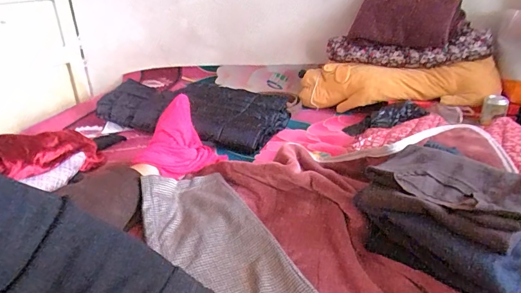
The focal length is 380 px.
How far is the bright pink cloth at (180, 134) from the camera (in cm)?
91.8
